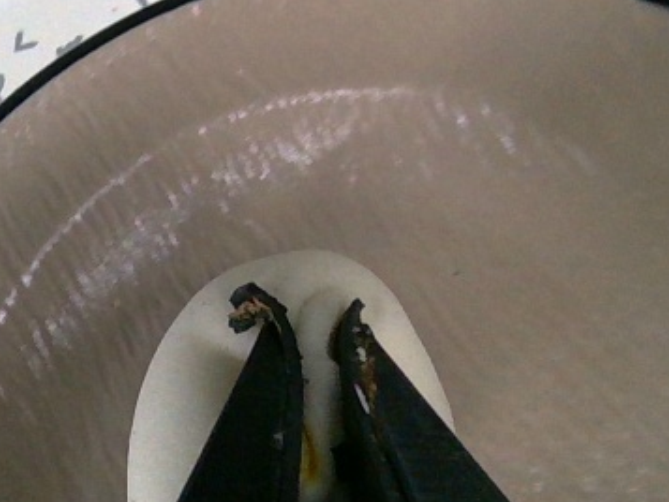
Query: Along the viewing direction, how far away is pixel (72, 158)?
Result: 162 millimetres
Query: Along the viewing direction, how far away is pixel (405, 501)?
Result: 71 millimetres
Query: Along the viewing direction, how far away is pixel (68, 381)?
Result: 161 millimetres
Query: Along the viewing direction, how far away is pixel (186, 212)?
Result: 168 millimetres
Query: Along the viewing direction, how far away is pixel (626, 113)?
Result: 145 millimetres
Query: Along the viewing direction, how far away is pixel (280, 25)?
Result: 158 millimetres
Query: I'd like the distance from the camera to pixel (248, 476).
Result: 70 millimetres
